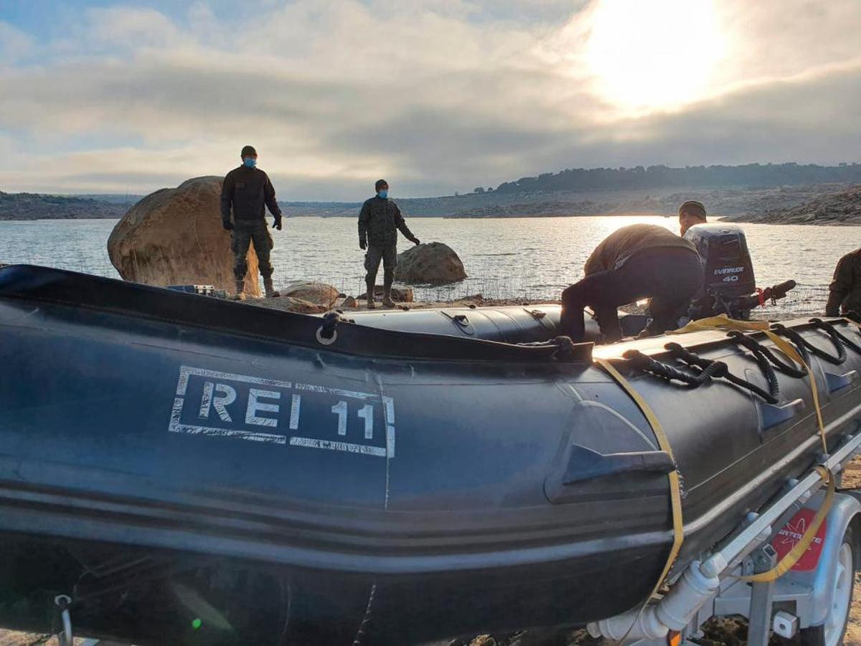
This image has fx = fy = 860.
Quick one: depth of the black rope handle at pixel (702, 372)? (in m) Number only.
2.991
